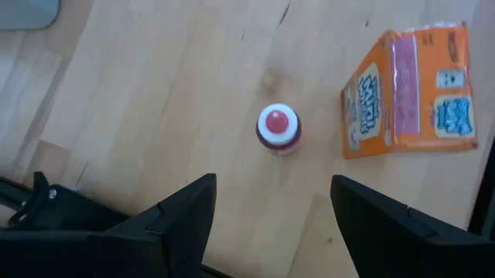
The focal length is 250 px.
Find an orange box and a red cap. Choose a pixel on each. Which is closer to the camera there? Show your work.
Orange box: pixel (409, 88), depth ~ 13.5 cm
Red cap: pixel (276, 127), depth ~ 16.9 cm
Comparison: 13.5 < 16.9
Closer: orange box
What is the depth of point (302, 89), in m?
0.268
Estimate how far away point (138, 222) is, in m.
0.064
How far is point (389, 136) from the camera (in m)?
0.144
